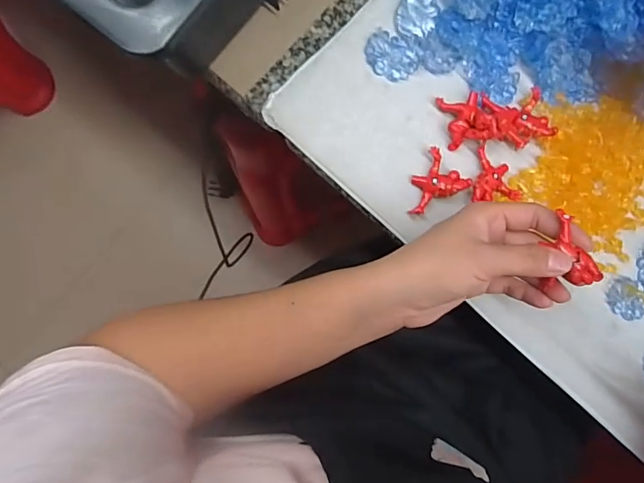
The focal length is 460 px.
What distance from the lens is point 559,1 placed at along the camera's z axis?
300mm

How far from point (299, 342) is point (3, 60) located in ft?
3.252

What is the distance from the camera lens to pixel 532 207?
26.8 centimetres

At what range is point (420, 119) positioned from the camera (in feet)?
1.111

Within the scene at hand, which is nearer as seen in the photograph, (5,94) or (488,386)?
(488,386)

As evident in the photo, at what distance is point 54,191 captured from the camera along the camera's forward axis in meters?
1.094

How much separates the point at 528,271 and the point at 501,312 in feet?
0.299

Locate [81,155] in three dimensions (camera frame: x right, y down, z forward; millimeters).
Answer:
(-480, -168, 1082)

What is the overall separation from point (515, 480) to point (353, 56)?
0.386 m

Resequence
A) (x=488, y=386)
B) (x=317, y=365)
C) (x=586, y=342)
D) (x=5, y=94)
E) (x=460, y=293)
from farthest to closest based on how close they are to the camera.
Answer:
(x=5, y=94), (x=488, y=386), (x=586, y=342), (x=317, y=365), (x=460, y=293)

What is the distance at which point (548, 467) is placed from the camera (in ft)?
1.324

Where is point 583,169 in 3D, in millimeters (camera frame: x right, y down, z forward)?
(193, -53, 314)

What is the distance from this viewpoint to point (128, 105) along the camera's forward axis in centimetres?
105.7

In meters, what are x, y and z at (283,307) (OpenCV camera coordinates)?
(-0.020, 0.040, 0.277)

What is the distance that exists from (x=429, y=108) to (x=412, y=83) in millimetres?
23

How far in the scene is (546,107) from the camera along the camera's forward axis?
0.336 metres

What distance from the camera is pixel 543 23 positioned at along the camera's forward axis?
302mm

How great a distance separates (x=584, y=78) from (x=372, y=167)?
17.9 cm

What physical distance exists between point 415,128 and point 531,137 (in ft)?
0.284

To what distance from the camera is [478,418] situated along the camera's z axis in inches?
15.39

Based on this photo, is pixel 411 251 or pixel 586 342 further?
pixel 586 342

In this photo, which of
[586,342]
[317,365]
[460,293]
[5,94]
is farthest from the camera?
[5,94]

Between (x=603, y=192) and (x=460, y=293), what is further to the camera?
(x=603, y=192)
